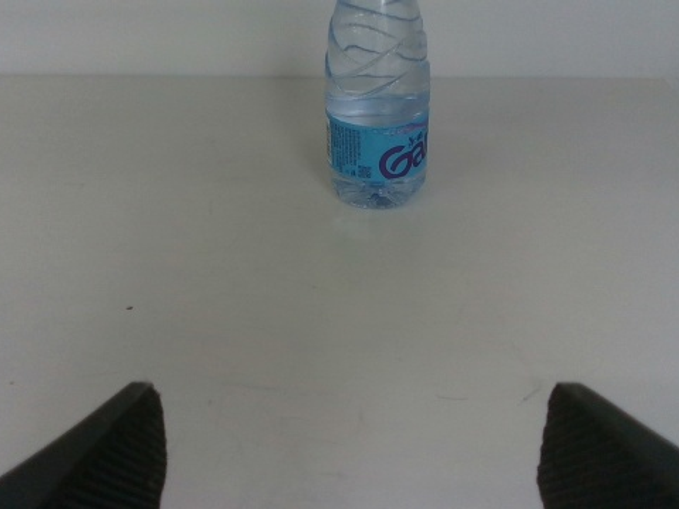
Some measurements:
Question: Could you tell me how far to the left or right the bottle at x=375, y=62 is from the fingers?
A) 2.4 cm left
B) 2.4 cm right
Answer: B

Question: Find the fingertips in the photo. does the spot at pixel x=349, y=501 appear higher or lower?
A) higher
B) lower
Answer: B

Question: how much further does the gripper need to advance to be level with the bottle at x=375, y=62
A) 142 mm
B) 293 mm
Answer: B

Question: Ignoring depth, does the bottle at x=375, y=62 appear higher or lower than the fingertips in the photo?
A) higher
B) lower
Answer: A

